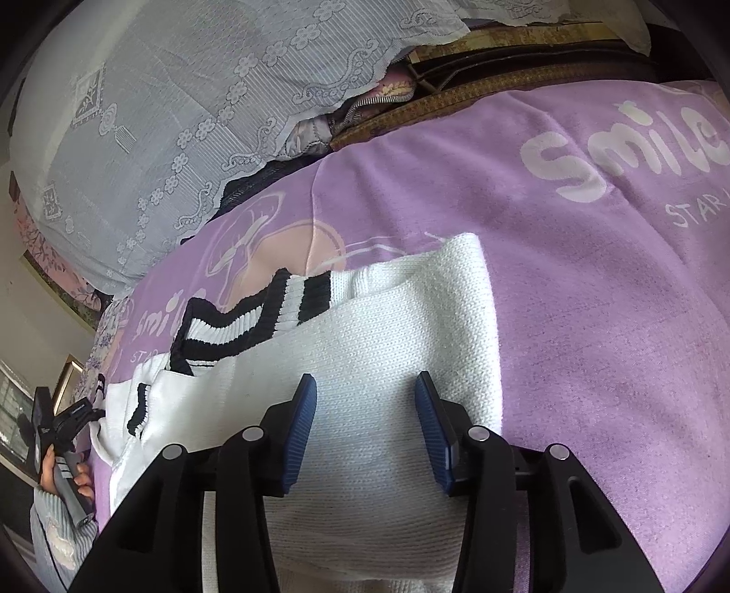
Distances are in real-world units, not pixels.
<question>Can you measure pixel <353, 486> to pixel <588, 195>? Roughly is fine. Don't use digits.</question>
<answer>eight inches</answer>
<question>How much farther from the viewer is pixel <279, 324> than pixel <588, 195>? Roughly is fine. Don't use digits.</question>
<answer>three inches</answer>
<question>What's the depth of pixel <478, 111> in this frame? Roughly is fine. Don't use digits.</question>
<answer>eight inches</answer>
